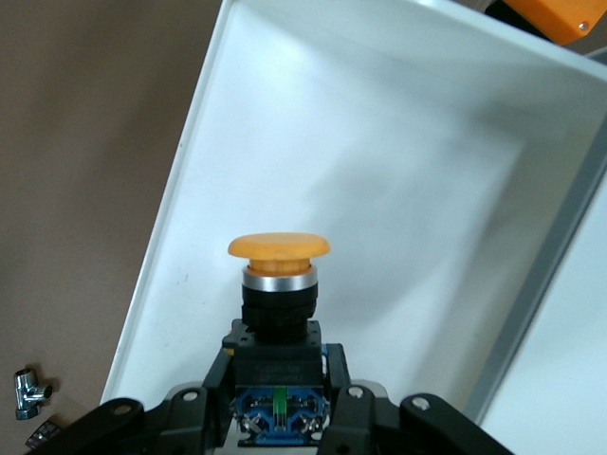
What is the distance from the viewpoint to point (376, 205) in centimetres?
19.8

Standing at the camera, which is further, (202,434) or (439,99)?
(439,99)

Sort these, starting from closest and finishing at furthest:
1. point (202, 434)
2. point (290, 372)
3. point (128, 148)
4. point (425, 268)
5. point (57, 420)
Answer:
point (202, 434)
point (290, 372)
point (425, 268)
point (128, 148)
point (57, 420)

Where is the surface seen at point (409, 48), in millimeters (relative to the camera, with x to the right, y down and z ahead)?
(47, -82, 165)

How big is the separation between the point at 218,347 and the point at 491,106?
0.635ft

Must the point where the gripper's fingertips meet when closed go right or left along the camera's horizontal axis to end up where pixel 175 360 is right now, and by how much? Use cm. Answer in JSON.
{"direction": "left", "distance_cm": 6.3}

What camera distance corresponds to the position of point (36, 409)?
17.91 inches

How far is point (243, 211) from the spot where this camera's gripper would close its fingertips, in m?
0.078

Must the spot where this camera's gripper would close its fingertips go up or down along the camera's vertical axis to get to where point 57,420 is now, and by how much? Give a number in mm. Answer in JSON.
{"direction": "down", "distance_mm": 185}

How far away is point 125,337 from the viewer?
0.646ft

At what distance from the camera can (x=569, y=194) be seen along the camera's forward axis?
5.33 inches

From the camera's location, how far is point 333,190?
7.70 inches

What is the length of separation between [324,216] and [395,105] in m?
0.068

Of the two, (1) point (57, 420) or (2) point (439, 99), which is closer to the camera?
(2) point (439, 99)

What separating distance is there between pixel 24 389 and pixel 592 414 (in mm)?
560

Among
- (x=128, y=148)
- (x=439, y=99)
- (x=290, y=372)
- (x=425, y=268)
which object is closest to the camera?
(x=290, y=372)

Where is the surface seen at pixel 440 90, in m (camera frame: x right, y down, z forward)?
(0.068, -0.070, 0.183)

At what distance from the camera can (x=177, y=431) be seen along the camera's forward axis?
0.305ft

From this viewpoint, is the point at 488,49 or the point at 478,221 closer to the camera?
the point at 488,49

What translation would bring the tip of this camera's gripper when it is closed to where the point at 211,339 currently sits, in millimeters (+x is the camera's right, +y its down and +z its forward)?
(-43, 3, 43)

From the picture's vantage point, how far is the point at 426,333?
0.213 m

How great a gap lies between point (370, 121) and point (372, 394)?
5.15 inches

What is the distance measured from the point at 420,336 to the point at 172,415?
0.151 meters

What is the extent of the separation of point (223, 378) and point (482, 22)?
15.6cm

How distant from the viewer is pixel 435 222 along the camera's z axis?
0.656 ft

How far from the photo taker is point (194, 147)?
0.603 ft

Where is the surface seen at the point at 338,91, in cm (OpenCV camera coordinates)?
(1.6, -7.0, 18.5)
